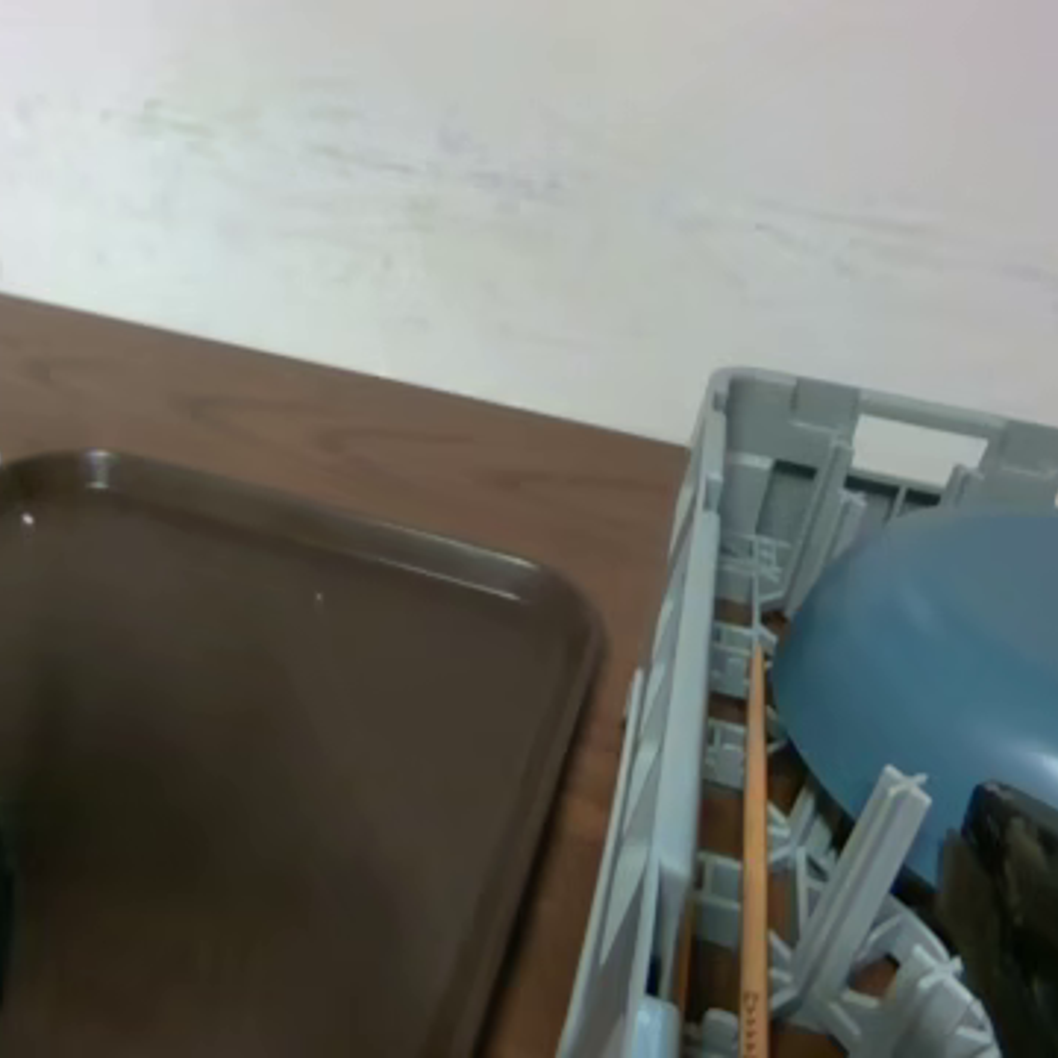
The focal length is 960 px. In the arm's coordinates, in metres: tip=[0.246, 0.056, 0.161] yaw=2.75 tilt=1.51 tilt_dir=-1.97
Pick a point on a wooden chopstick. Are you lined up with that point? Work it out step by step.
Wooden chopstick: pixel (756, 1012)
Going straight down, the gripper lands: below the picture
Gap right in the picture ≈ 0.087 m
Gap up in the picture ≈ 0.087 m
Picture right, in the arm's axes = (cos(yaw), sin(yaw)) = (cos(2.75), sin(2.75)) = (-0.924, 0.382)
Picture up, in the arm's axes = (-sin(yaw), cos(yaw)) = (-0.382, -0.924)
Move = gap right * picture right + gap up * picture up = 0.087 * (-0.924, 0.382) + 0.087 * (-0.382, -0.924) = (-0.114, -0.047) m
New position = tip + move = (0.246, 0.056) + (-0.114, -0.047) = (0.132, 0.009) m
Length of the move = sqrt((-0.114)^2 + (-0.047)^2) = 0.123 m
Lined up (within 0.02 m)? 0.123 >= 0.02, so no
